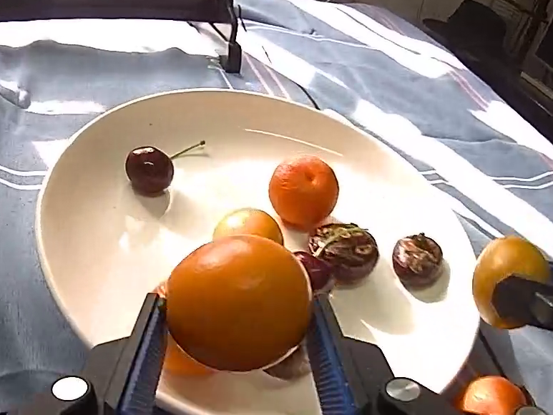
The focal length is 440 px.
Question: Would you say the smooth orange fruit @ <241, 291> is wider than 2 cm?
Answer: yes

